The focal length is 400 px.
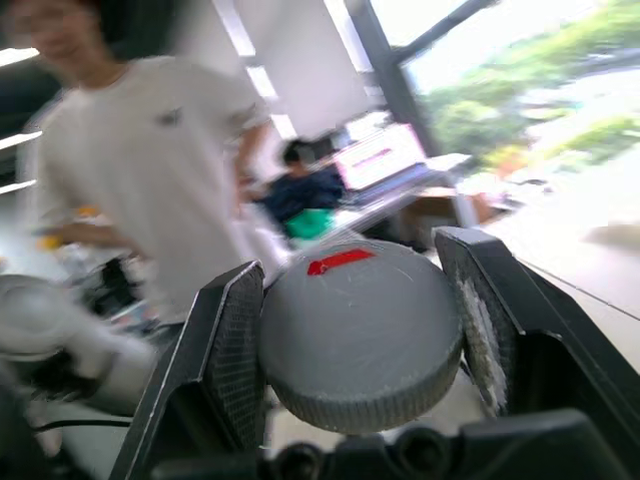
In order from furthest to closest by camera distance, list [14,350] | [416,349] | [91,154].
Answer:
[91,154] > [14,350] > [416,349]

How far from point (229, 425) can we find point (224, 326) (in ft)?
0.06

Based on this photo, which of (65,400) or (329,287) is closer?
(329,287)

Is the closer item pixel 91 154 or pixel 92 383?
pixel 92 383

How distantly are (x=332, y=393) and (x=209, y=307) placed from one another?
29mm

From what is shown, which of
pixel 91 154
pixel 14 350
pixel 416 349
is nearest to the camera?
pixel 416 349

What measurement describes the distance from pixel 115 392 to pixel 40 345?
6.7 cm

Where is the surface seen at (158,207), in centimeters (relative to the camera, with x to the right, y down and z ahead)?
(-42.3, -8.5, 102.1)

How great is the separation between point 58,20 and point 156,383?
1060mm

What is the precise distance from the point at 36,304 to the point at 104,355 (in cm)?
6.3

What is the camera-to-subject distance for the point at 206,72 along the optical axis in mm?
991

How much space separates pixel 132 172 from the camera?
38.04 inches

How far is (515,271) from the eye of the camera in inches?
2.79

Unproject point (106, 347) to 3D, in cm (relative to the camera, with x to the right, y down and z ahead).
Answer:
(-17.1, 8.6, 31.0)

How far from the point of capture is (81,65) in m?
0.88

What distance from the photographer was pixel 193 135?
99.3 cm

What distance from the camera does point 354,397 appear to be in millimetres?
74

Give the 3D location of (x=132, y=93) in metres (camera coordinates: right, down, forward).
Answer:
(-0.449, -0.352, 0.927)

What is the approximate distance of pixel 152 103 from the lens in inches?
37.05

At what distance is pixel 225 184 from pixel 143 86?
31.6 cm

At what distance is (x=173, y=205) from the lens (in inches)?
40.60

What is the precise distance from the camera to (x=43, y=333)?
0.28m
